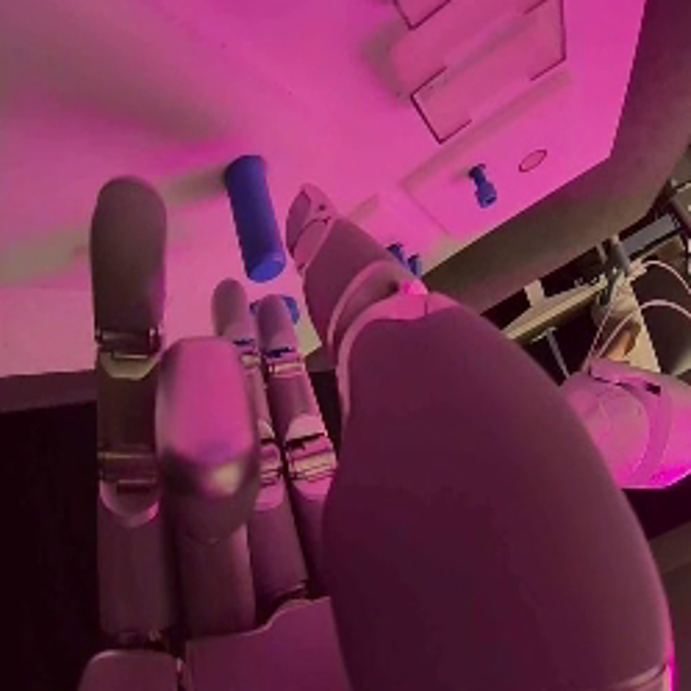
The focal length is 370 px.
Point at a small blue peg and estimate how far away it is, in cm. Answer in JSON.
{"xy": [253, 215], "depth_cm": 12.6}
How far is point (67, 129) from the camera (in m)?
0.087
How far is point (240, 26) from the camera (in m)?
0.092
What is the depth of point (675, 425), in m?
0.339
